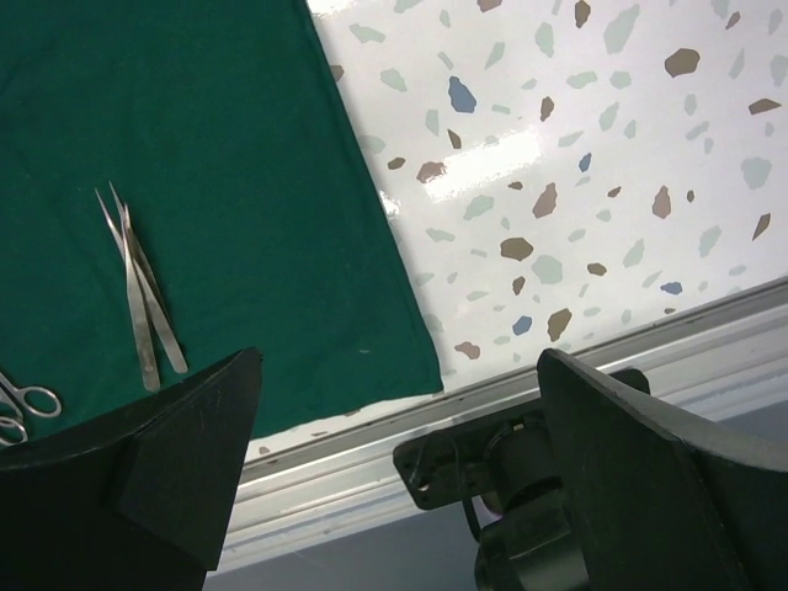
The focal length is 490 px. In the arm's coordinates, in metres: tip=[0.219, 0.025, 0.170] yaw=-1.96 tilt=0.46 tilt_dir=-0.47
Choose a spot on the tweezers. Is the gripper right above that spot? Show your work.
Tweezers: pixel (145, 304)
Where the gripper would land: (392, 225)
Gap right in the picture ≈ -0.157 m
Gap up in the picture ≈ -0.048 m
Picture right, in the arm's axes = (cos(yaw), sin(yaw)) = (cos(-1.96), sin(-1.96)) = (-0.379, -0.925)
Picture up, in the arm's axes = (-sin(yaw), cos(yaw)) = (0.925, -0.379)
Move = gap right × picture right + gap up × picture up = -0.157 × (-0.379, -0.925) + (-0.048) × (0.925, -0.379) = (0.015, 0.163) m
Goal = tip + move = (0.219, 0.025) + (0.015, 0.163) = (0.234, 0.188) m
Length of the move = √(0.015² + 0.163²) = 0.164 m
Lined up (within 0.02 m)? 0.164 ≥ 0.02, so no
